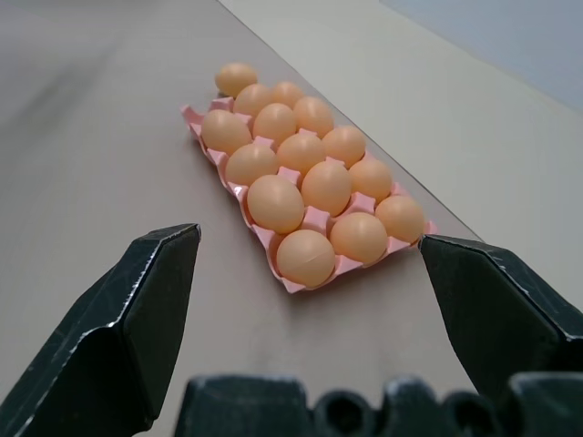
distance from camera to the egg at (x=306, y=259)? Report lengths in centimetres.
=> 23 cm.
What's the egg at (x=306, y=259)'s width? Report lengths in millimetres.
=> 39 mm.
